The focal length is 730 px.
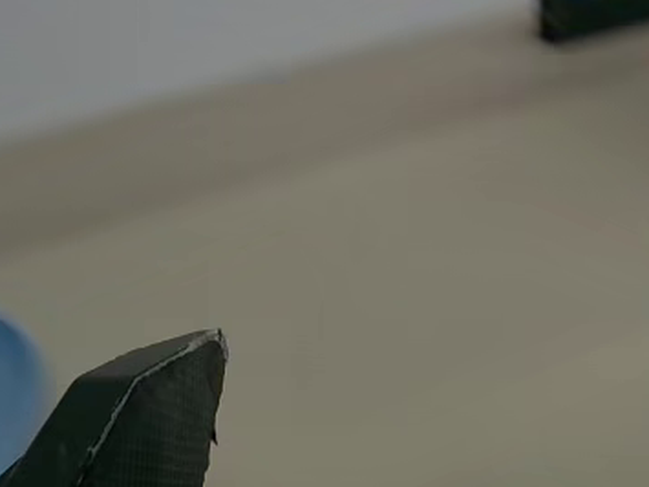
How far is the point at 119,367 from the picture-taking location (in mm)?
84

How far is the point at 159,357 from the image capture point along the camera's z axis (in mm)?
87

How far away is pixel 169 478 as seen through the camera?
0.081 m

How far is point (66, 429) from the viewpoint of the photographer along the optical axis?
0.071 meters

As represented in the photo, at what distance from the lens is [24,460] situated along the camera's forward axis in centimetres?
6.8

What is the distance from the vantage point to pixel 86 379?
80 millimetres

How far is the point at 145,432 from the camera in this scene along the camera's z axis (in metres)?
0.077

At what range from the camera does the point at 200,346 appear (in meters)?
0.097
